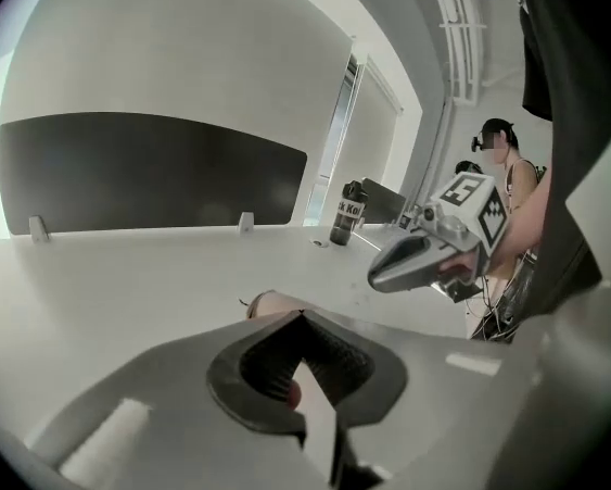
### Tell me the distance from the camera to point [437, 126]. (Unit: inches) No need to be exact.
Looks like 61 inches.

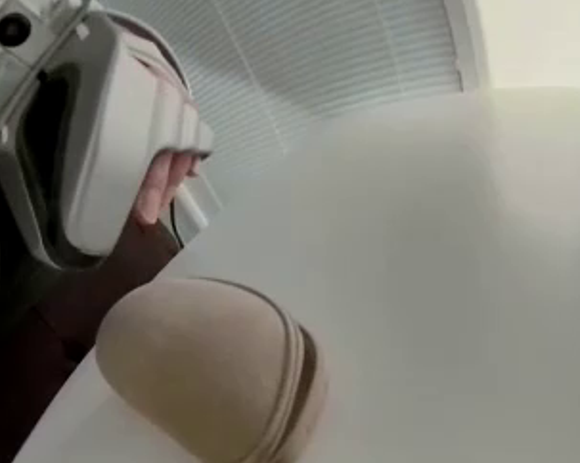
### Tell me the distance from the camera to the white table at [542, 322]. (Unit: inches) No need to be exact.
Looks like 5 inches.

